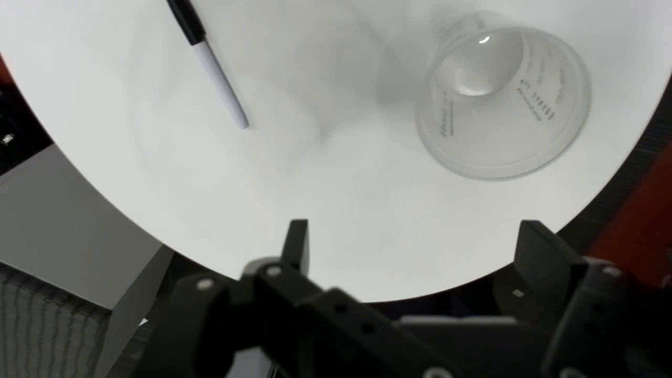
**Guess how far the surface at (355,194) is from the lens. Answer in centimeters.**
41.7 cm.

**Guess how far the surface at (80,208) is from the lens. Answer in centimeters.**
118.7 cm.

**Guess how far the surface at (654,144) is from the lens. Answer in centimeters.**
106.5 cm.

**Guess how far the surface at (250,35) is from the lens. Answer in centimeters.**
33.5 cm.

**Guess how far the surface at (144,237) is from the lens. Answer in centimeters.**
125.2 cm.

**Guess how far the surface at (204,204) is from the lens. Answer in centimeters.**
47.0 cm.

